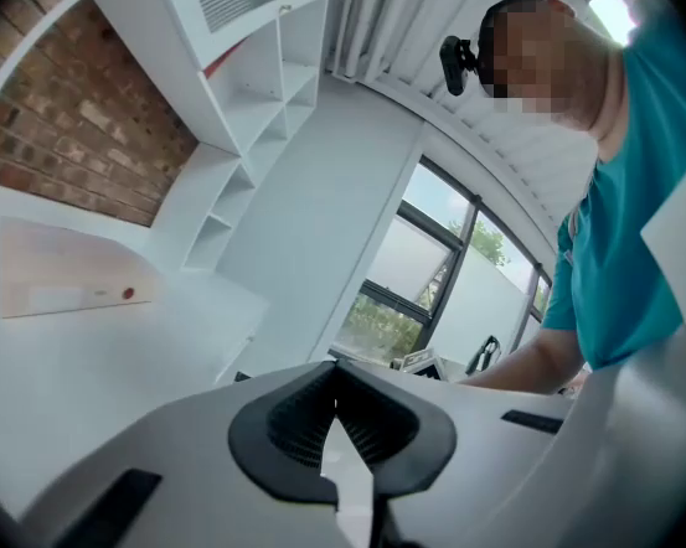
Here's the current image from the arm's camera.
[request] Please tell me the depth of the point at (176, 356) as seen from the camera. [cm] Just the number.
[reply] 23.3
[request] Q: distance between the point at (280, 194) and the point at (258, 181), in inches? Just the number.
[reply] 13.3
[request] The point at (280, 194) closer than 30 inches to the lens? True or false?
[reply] false
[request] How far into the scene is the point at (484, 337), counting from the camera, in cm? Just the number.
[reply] 203.4
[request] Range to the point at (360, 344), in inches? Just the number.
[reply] 70.4
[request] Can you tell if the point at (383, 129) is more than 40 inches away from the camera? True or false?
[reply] true
